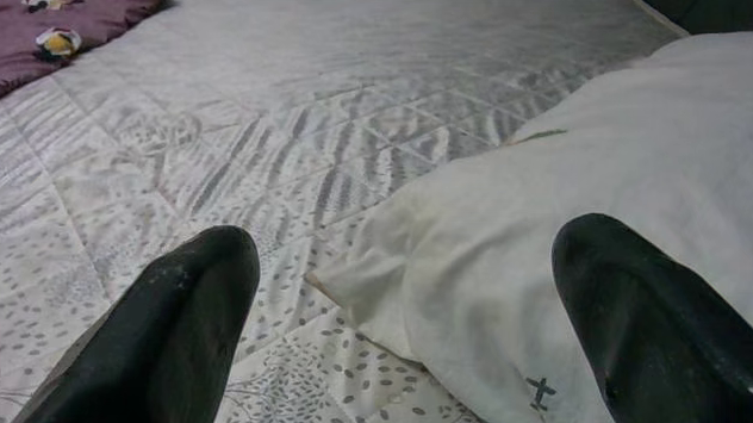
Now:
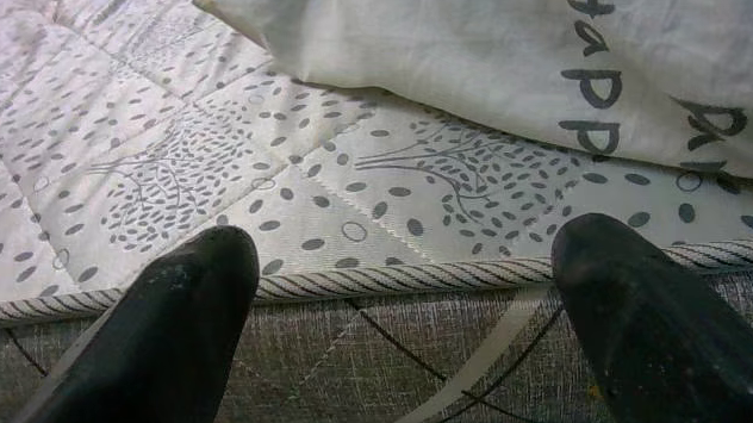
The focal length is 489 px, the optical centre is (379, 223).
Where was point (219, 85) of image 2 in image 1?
[301, 321]
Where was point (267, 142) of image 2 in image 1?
[340, 398]
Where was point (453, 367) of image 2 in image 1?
out of view
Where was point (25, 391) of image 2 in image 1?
out of view
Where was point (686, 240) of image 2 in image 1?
out of view
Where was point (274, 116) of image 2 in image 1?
[344, 372]
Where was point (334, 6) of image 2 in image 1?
[398, 307]
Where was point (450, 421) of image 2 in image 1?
out of view
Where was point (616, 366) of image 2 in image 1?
on the gripper
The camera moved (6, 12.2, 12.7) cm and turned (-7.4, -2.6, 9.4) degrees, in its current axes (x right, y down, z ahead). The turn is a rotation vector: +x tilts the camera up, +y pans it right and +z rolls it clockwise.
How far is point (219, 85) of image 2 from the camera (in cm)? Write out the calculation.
Match in image 1: (301, 321)
Lens distortion: small
With the camera's turn undone = (301, 321) rotated by (7.4, 2.6, -9.4) degrees = (336, 266)
Parallax in y = 266 - 85 = 181 px
Pixels from centre = 266 - 223 = 43 px
Depth = (focal length * move down - pixels from centre * move ahead) / parallax = (489 * 12.2 - 43 * 12.7) / 181 = (5965.8 - 546.1) / 181 = 5419.7 / 181 = 29.9 cm
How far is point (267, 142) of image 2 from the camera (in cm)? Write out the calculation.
Match in image 1: (340, 398)
Lens distortion: small
With the camera's turn undone = (340, 398) rotated by (7.4, 2.6, -9.4) degrees = (386, 332)
Parallax in y = 332 - 142 = 190 px
Pixels from centre = 332 - 223 = 109 px
Depth = (focal length * move down - pixels from centre * move ahead) / parallax = (489 * 12.2 - 109 * 12.7) / 190 = (5965.8 - 1384.3) / 190 = 4581.5 / 190 = 24.1 cm
